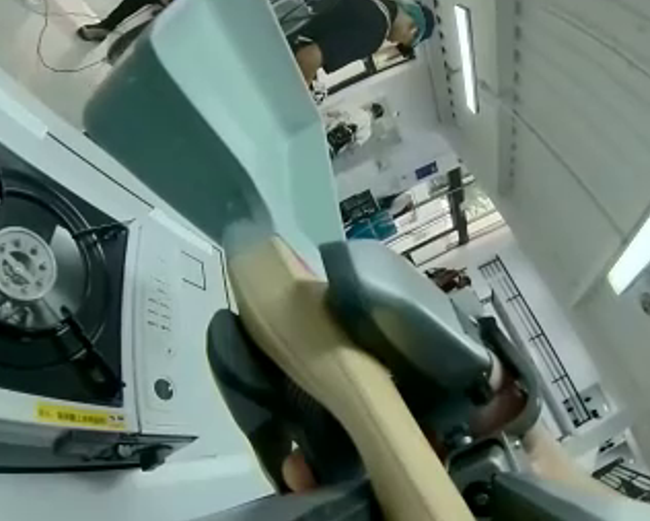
### What is the distance between the camera and the spot at 424,182?
approx. 464 cm

### Checking: how far is the spot at 317,361 from my camera right now?
approx. 8 cm

### In this picture, how far from the camera is the spot at 552,112?
approx. 223 cm

### Distance of the spot at 519,285 from the lens?
approx. 419 cm

### In terms of distance to the camera, which is greater: the spot at 323,379 or the spot at 416,75?
the spot at 416,75

### Estimate the distance from the camera to the spot at 408,89.
approx. 426 cm

### How far off is the spot at 424,182 from the spot at 552,112?
approx. 245 cm

### Please compute the straight-line distance between the spot at 416,75 and the spot at 408,89.
approx. 24 cm

